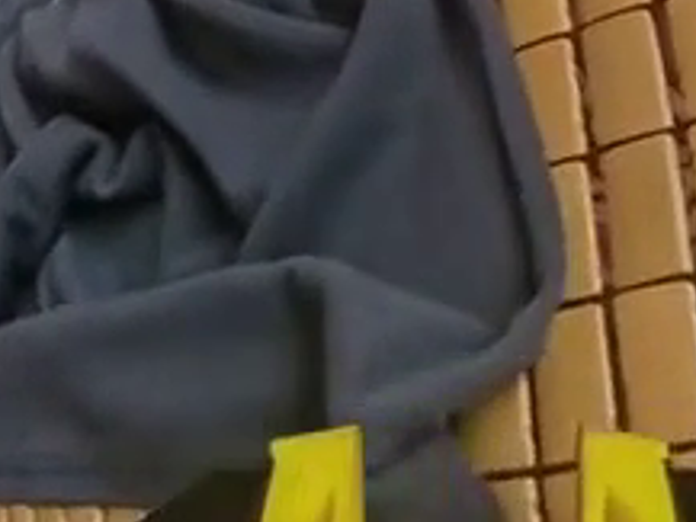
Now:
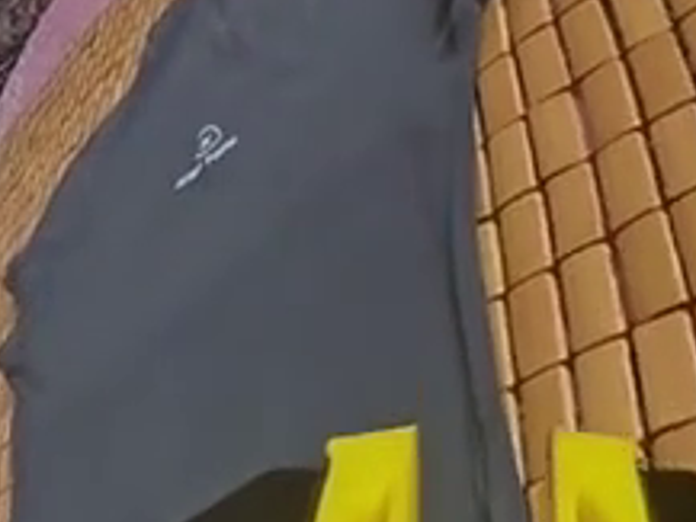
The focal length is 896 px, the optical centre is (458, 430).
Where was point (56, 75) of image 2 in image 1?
out of view
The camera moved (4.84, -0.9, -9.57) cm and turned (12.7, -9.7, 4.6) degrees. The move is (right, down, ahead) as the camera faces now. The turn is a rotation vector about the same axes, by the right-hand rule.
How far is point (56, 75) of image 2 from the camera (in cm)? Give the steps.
Same point in image 1: out of view, so can't triangulate
Estimated depth ~ 100.6 cm
